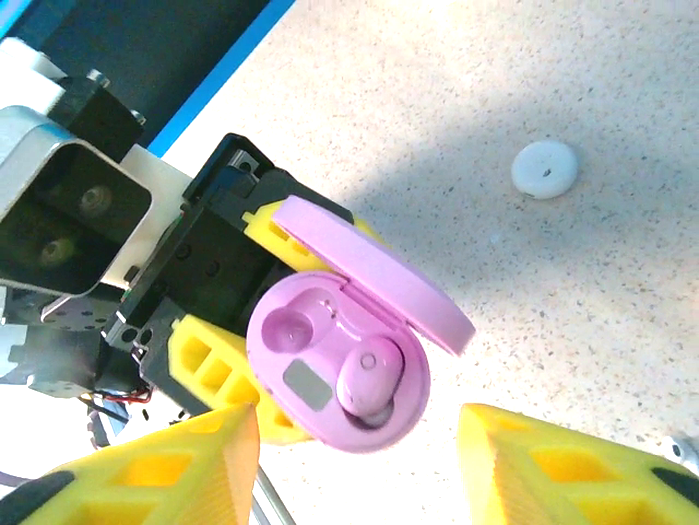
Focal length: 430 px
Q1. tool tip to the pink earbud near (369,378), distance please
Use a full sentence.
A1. The Euclidean distance from the gripper fingertips to the pink earbud near (369,378) is 2.0 centimeters.

